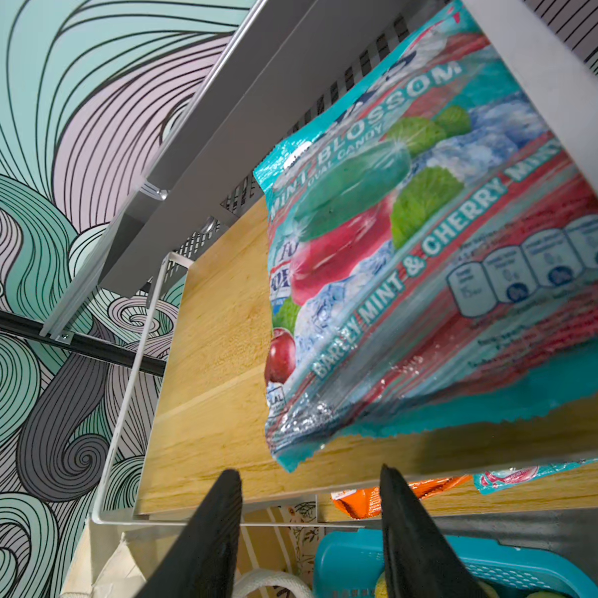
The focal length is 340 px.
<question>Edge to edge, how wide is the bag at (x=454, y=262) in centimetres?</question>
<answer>10.5 centimetres</answer>
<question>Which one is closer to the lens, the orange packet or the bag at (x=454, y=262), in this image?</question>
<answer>the bag</answer>
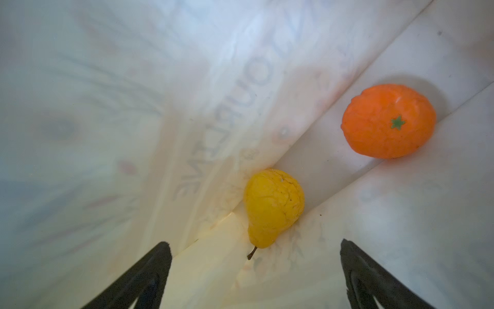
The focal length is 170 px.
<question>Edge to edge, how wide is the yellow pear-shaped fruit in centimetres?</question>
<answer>6.3 centimetres</answer>
